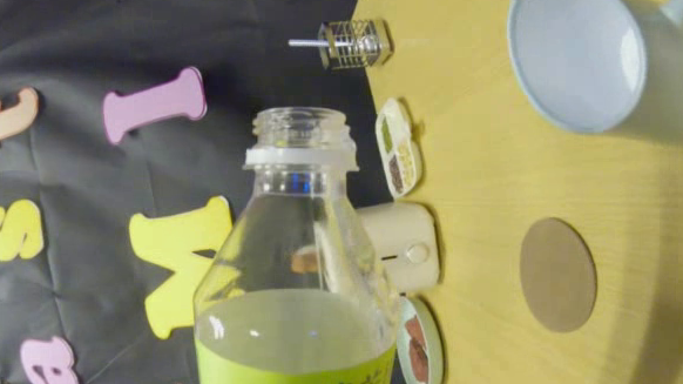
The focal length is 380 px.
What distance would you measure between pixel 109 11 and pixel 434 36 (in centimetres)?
92.3

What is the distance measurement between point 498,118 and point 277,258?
15.11 inches

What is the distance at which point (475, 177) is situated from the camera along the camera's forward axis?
1.619 ft

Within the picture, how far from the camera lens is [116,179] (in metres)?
0.828

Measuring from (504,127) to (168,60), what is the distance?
2.718 ft

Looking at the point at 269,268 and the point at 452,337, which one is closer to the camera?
the point at 269,268

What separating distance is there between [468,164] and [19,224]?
113.0 centimetres

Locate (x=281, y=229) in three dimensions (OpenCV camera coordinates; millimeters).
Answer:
(-15, 11, 96)

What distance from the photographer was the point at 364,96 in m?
0.871

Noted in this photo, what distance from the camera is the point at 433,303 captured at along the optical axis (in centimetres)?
71.5

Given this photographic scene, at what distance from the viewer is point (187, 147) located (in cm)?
85.1

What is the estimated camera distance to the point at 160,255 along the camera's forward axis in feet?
2.719

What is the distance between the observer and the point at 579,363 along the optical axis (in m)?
0.257

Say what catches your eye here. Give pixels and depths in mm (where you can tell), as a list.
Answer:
- bottle [296, 325]: 83 mm
- white cup [619, 55]

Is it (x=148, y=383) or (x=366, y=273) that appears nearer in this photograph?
(x=366, y=273)

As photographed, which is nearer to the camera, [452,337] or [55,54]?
[452,337]

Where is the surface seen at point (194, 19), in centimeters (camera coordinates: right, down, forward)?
(-36.1, -55.3, 85.5)

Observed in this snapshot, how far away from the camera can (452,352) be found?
616mm
